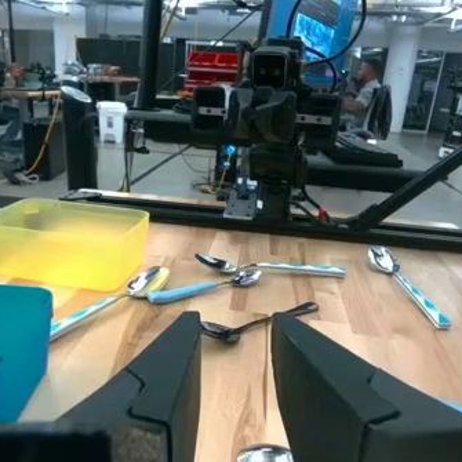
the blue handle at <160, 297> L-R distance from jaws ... 2 in left.
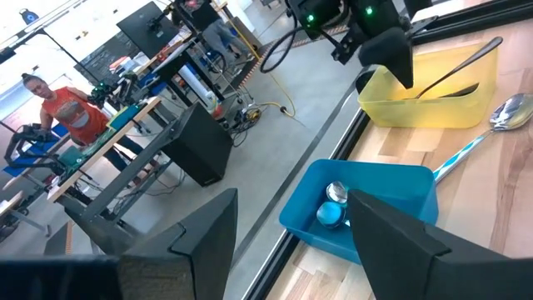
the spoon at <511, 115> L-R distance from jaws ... 12 in right.
